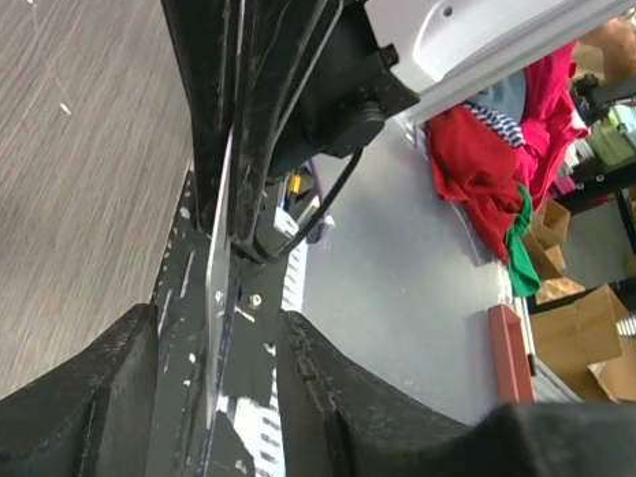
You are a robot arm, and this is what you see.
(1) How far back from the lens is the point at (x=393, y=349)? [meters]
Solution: The depth is 0.551 meters.
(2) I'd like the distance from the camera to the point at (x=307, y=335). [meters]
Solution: 0.118 meters or so.
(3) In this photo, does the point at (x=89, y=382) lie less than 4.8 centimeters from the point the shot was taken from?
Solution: No.
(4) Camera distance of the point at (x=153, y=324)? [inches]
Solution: The camera is 5.1 inches from the point at (x=153, y=324).
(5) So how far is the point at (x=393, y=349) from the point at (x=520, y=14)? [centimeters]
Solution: The distance is about 30.1 centimeters.
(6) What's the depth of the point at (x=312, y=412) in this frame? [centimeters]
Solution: 8.2 centimeters, roughly.
